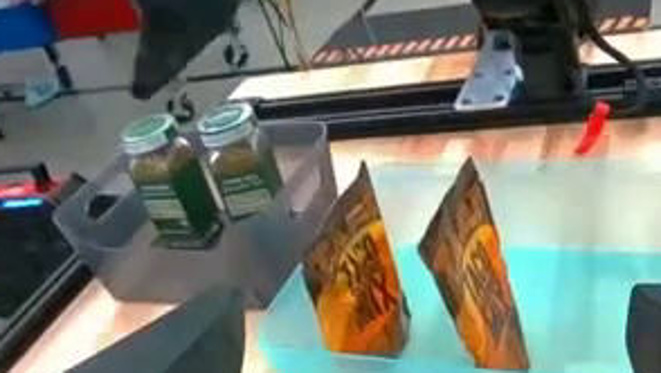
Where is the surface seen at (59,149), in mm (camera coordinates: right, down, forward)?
(-1226, -169, 3387)

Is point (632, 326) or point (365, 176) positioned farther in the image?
point (365, 176)

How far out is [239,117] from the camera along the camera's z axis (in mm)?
569

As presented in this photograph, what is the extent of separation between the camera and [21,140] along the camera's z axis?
11.882ft

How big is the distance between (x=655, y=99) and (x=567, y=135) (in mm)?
77

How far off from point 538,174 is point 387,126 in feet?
0.800

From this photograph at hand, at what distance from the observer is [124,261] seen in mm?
560

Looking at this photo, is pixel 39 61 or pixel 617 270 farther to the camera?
pixel 39 61

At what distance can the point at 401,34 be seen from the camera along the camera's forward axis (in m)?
3.210

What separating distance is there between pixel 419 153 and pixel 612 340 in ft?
0.939

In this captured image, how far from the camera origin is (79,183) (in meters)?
2.007

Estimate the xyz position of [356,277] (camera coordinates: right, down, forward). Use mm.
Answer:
(15, 52, 414)

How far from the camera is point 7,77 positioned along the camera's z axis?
4228 mm

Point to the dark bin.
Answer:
[97, 223]

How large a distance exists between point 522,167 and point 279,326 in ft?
0.633

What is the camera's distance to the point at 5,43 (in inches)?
138.03

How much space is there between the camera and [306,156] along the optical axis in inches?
23.18

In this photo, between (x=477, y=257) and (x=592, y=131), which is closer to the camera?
(x=477, y=257)
